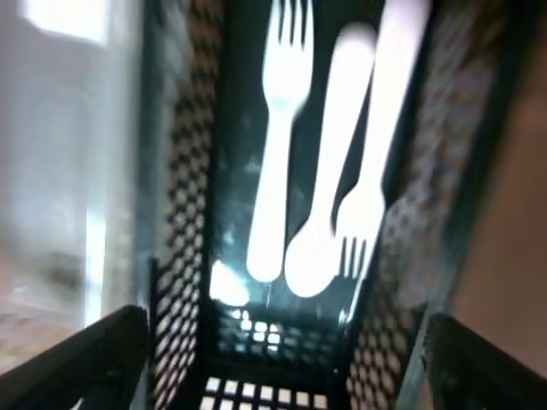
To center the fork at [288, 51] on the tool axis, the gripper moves 0.1 in to the right and 2.5 in up.
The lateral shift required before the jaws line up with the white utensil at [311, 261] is 0.6 in to the right.
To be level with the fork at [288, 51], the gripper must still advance 5.3 in.
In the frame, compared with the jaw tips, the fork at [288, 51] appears higher.
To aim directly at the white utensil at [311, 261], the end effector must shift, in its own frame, down.
